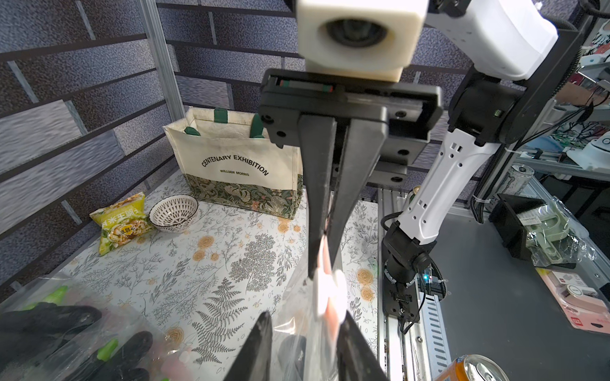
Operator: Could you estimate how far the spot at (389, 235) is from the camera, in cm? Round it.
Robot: 48 cm.
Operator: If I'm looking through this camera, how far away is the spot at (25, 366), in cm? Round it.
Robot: 36 cm.
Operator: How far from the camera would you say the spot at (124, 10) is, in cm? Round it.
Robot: 60 cm.
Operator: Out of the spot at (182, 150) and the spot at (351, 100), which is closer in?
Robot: The spot at (351, 100).
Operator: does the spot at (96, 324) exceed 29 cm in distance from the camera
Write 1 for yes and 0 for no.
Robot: 1
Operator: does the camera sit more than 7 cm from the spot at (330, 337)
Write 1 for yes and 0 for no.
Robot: 1
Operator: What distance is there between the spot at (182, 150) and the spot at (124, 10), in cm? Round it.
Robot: 38 cm.
